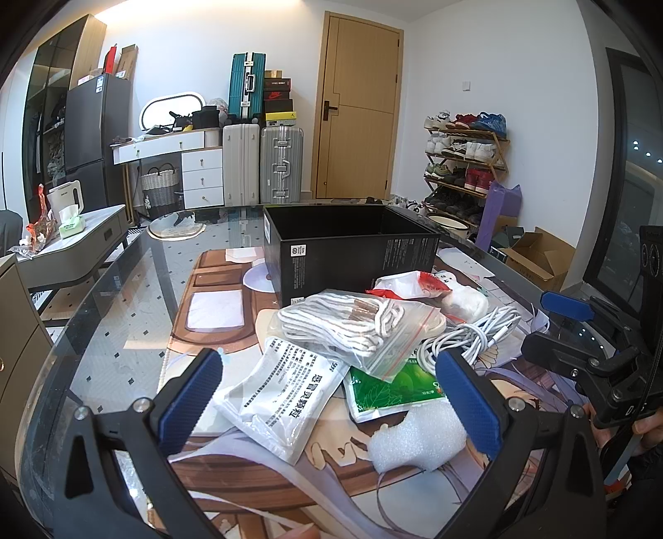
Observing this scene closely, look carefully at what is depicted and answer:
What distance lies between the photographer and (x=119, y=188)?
1578 mm

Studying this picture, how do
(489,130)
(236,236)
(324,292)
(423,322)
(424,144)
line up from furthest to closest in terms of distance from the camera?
1. (424,144)
2. (489,130)
3. (236,236)
4. (324,292)
5. (423,322)

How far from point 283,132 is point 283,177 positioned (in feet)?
1.256

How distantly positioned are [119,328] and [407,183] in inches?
108.34

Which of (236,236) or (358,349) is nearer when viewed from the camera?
(358,349)

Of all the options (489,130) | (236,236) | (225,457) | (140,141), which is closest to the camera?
(225,457)

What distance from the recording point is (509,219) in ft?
4.313

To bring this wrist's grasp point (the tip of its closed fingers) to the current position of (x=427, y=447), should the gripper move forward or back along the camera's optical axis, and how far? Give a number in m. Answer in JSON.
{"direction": "back", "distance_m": 0.023}

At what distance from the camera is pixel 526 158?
116.6 cm

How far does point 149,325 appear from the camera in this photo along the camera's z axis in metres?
0.204

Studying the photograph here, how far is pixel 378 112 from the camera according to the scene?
2325mm

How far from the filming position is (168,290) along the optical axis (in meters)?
0.260

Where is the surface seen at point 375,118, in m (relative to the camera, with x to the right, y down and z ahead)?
(0.489, -1.700, 2.349)

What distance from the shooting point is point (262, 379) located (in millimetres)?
153

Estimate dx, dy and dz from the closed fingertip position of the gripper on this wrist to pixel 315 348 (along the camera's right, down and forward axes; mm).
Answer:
(-10, 19, 51)

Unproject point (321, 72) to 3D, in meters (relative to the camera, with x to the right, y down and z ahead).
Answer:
(-0.086, -2.019, 1.944)

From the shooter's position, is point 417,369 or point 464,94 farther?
point 464,94

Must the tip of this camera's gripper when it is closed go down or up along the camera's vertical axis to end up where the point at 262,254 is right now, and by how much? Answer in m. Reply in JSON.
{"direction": "up", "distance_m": 0.064}

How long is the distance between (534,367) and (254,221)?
529 mm

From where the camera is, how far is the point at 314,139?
2.308m

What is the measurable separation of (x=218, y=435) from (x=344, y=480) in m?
0.080

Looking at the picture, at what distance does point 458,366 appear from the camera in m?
0.088

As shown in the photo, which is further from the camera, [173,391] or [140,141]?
[140,141]

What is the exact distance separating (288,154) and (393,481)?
2.093 meters

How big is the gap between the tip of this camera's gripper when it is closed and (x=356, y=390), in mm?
53

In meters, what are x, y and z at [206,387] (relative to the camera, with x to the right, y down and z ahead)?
(-0.049, 0.044, 0.086)

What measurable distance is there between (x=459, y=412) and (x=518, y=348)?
0.196 meters
